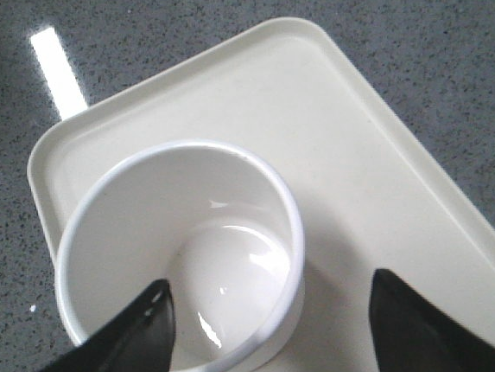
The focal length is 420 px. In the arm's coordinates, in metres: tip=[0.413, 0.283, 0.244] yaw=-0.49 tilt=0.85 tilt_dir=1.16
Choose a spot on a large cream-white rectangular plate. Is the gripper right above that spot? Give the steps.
Large cream-white rectangular plate: pixel (276, 92)
Going straight down, the gripper lands at: (287, 330)
Offset right in the picture ≈ -0.007 m
Offset up in the picture ≈ 0.173 m
Picture right, in the arm's axes = (cos(yaw), sin(yaw)) = (cos(-0.49), sin(-0.49)) = (0.882, -0.471)
Picture up, in the arm's axes = (-sin(yaw), cos(yaw)) = (0.471, 0.882)
Move = offset right · picture right + offset up · picture up = -0.007 · (0.882, -0.471) + 0.173 · (0.471, 0.882) = (0.075, 0.156) m
New position = tip + move = (0.413, 0.283) + (0.075, 0.156) = (0.488, 0.439) m
Distance to move = √(0.075² + 0.156²) = 0.173 m
Lined up (within 0.02 m)? 0.173 ≥ 0.02, so no
